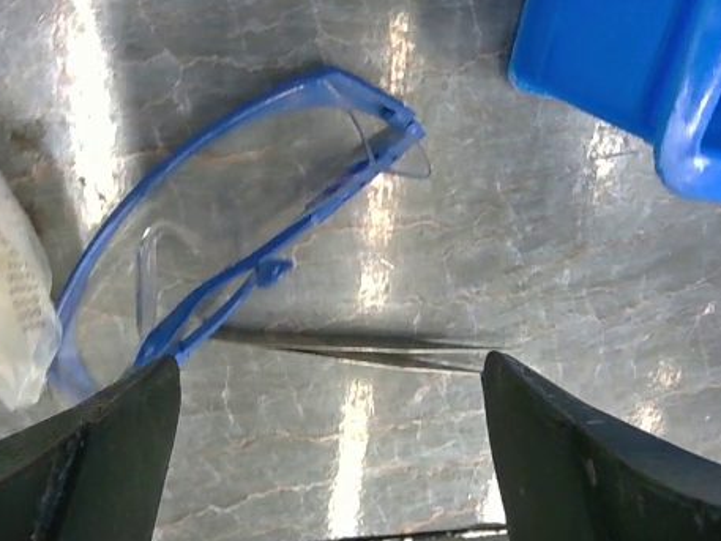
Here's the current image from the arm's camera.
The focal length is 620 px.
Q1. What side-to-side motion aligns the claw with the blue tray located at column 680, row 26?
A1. 70 mm right.

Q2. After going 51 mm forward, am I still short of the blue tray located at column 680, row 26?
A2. No.

